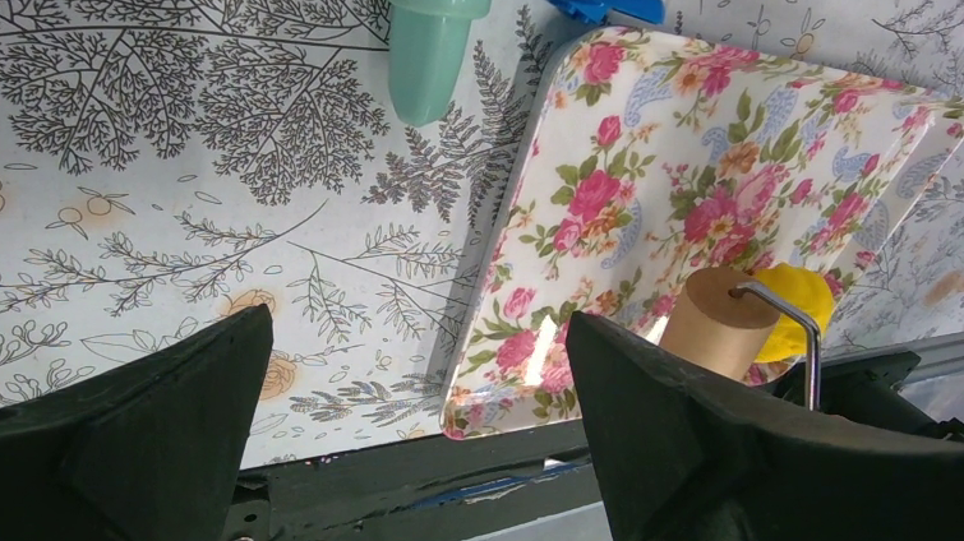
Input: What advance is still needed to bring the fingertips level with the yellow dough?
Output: Around 9.3 centimetres to go.
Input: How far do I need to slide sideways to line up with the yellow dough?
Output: Estimate: 20.2 centimetres to the right.
